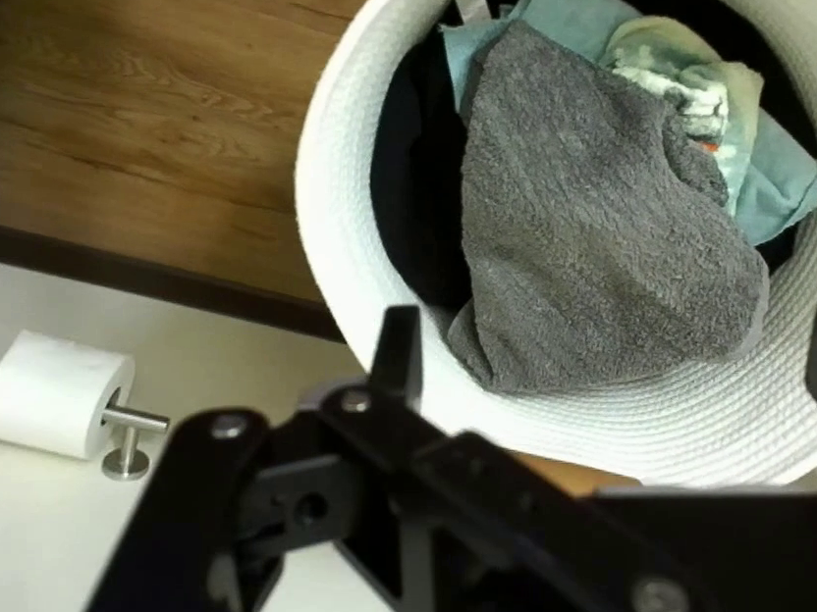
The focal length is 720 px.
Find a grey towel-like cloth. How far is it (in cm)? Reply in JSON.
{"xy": [615, 265], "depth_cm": 48.2}
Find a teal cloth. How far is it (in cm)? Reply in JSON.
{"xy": [567, 7], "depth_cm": 52.2}
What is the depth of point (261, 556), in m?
0.111
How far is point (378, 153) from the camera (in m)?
0.550
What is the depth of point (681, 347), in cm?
52.4
